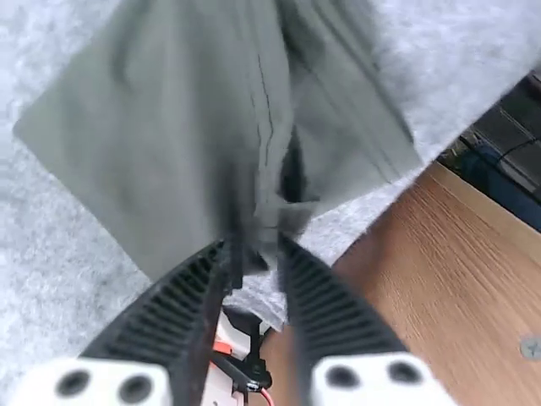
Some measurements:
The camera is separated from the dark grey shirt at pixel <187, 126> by 0.196 meters.
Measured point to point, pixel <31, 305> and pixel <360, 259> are 0.311 meters apart.
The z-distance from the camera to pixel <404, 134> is 0.190 meters.
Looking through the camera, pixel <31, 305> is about 0.270 meters away.
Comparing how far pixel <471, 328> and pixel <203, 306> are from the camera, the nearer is pixel <203, 306>.
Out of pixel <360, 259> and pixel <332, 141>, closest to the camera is pixel <332, 141>.
